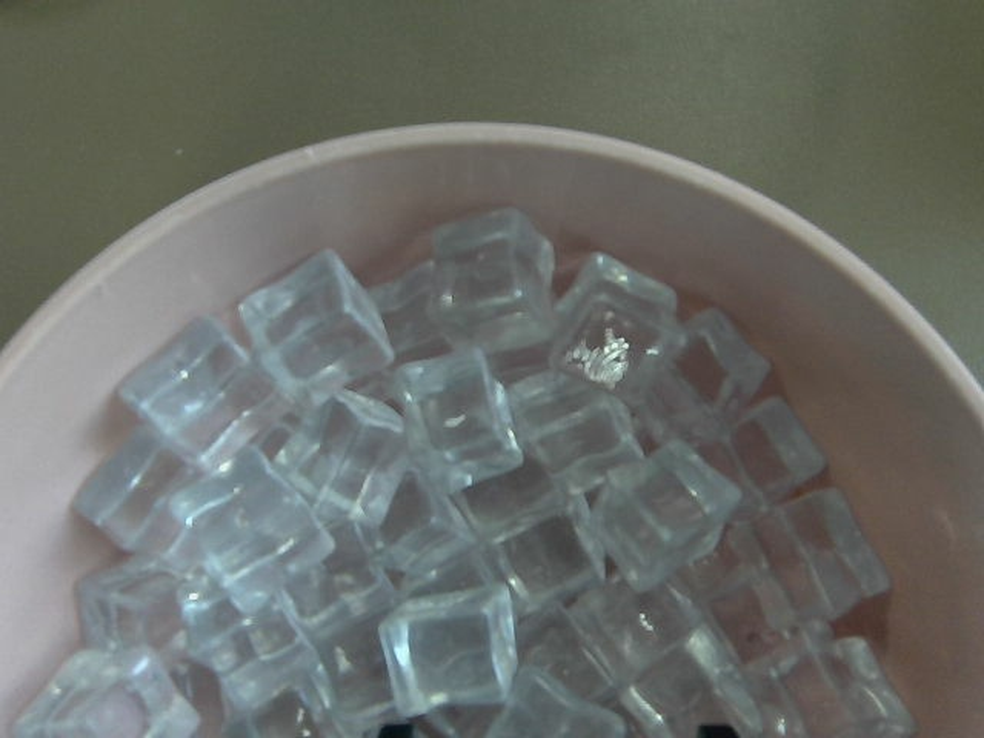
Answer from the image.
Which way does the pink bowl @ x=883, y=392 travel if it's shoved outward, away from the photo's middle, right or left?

Right

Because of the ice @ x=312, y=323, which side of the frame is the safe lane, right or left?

Right

